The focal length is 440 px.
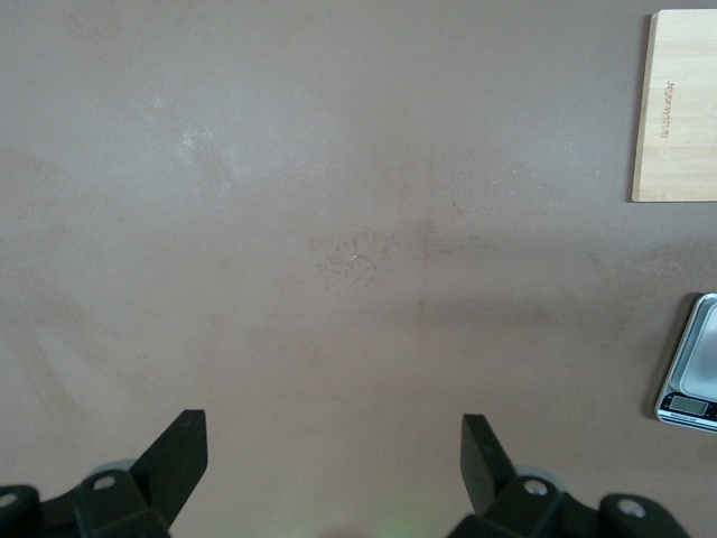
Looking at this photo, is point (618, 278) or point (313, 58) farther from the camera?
point (618, 278)

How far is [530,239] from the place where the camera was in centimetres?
61.3

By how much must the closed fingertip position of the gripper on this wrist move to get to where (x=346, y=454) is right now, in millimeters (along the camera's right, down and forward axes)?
(-13, 219, 511)

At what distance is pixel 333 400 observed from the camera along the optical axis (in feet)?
2.15

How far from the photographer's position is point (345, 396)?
0.66 m

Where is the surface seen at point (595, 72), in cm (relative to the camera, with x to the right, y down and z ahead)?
(30.9, -26.7, 57.0)

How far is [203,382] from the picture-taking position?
648mm

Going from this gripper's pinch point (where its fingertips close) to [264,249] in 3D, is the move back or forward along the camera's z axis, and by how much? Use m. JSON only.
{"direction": "forward", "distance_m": 0.446}

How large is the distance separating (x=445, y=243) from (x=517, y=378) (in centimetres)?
23.5

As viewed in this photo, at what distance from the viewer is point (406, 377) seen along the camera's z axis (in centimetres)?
65.1

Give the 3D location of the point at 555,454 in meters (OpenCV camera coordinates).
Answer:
(0.305, 0.285, 0.680)

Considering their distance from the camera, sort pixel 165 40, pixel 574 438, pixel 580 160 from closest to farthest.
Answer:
pixel 165 40, pixel 580 160, pixel 574 438

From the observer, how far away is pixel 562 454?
0.68m

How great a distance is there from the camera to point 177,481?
12.9 centimetres

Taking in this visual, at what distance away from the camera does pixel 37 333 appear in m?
0.63

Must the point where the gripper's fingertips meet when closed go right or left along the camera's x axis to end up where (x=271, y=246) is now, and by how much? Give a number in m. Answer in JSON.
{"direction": "left", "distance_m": 0.116}

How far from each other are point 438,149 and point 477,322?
252mm

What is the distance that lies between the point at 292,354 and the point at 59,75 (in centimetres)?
48.4

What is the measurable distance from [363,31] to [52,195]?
475mm

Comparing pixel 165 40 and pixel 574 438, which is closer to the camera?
pixel 165 40

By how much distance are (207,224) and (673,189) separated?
646 millimetres

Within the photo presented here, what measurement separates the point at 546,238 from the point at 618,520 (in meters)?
0.57

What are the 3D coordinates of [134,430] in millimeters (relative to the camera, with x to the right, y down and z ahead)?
(-349, 241, 662)

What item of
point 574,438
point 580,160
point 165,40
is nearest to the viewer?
point 165,40

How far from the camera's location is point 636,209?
606 mm

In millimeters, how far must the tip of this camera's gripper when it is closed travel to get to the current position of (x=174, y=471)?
59

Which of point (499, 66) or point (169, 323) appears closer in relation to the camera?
point (499, 66)
